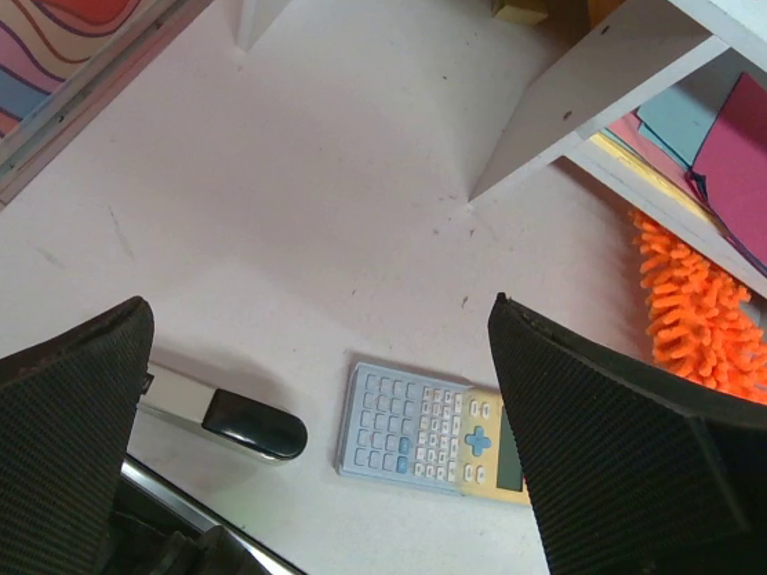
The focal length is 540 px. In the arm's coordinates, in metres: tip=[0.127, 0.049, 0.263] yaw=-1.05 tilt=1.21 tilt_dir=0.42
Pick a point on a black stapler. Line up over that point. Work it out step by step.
Black stapler: pixel (231, 425)
Where the gripper would land: (224, 377)
Gap right in the image ≈ 0.001 m
Gap up in the image ≈ -0.033 m
Image right, in the arm's axes = (cos(yaw), sin(yaw)) = (cos(-1.05), sin(-1.05)) = (0.498, -0.867)
Image up, in the arm's axes = (-sin(yaw), cos(yaw)) = (0.867, 0.498)
Move = gap right × image right + gap up × image up = 0.001 × (0.498, -0.867) + (-0.033) × (0.867, 0.498) = (-0.028, -0.017) m
Goal = tip + move = (0.127, 0.049) + (-0.028, -0.017) = (0.099, 0.032) m
Distance to move = √((-0.028)² + (-0.017)²) = 0.033 m
Lined up already (within 0.02 m)? 0.033 ≥ 0.02, so no
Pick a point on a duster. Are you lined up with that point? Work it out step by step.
Duster: pixel (698, 328)
Where the gripper would land: (224, 377)
Gap right in the image ≈ 0.346 m
Gap up in the image ≈ 0.036 m
Image right, in the arm's axes = (cos(yaw), sin(yaw)) = (cos(-1.05), sin(-1.05)) = (0.498, -0.867)
Image up, in the arm's axes = (-sin(yaw), cos(yaw)) = (0.867, 0.498)
Move = gap right × image right + gap up × image up = 0.346 × (0.498, -0.867) + 0.036 × (0.867, 0.498) = (0.204, -0.282) m
Goal = tip + move = (0.127, 0.049) + (0.204, -0.282) = (0.331, -0.233) m
Distance to move = √(0.204² + (-0.282)²) = 0.348 m
Lined up (within 0.02 m)? 0.348 ≥ 0.02, so no
